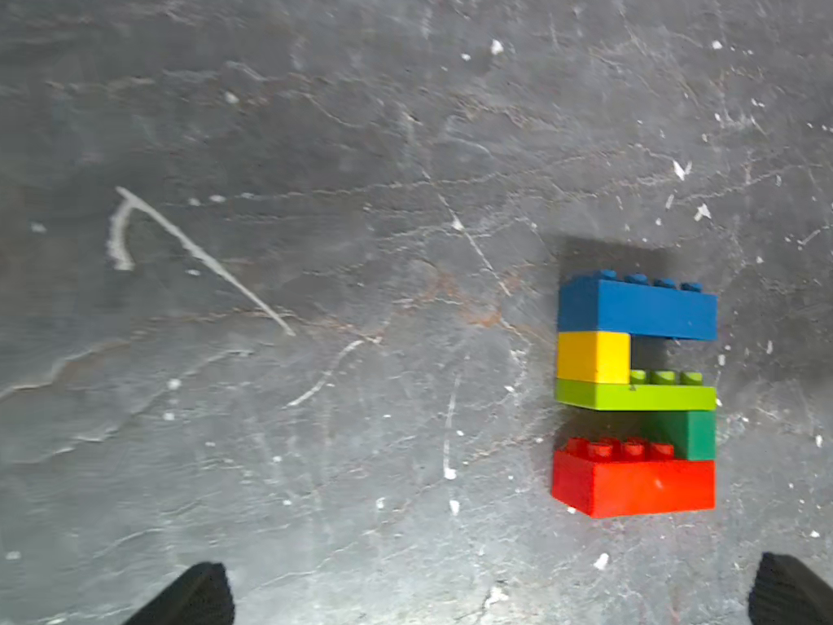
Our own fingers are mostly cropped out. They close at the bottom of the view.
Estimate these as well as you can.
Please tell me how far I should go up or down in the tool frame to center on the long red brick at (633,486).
Down: 7.4 centimeters

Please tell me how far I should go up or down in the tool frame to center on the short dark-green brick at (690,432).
Down: 6.5 centimeters

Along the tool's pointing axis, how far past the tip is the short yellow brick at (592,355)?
12.1 centimeters

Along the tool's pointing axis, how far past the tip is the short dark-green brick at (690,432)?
11.8 centimeters

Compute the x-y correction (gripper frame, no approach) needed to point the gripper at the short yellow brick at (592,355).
Right: 4.0 centimeters, down: 3.1 centimeters

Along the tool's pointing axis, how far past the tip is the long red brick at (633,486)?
9.8 centimeters

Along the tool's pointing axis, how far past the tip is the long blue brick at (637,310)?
13.4 centimeters

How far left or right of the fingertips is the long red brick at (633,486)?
Right: 5.6 centimeters

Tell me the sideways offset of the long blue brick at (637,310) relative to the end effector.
Right: 6.0 centimeters

